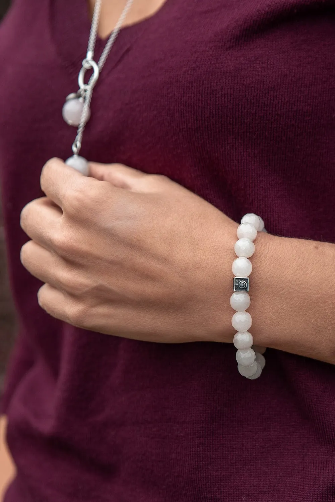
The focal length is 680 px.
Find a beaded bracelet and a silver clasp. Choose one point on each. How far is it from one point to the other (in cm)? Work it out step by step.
Beaded bracelet: at (242, 299), depth ≈ 29.8 cm
Silver clasp: at (83, 71), depth ≈ 35.5 cm
Gap across the image ≈ 13.8 cm
Depth gap = 35.5 − 29.8 = 5.7 cm
Total distance = √(gap across the image² + depth gap²) = √(13.8² + 5.7²) = 14.9 cm
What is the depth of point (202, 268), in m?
0.304
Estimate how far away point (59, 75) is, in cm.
36.7
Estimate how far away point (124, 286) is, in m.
0.314
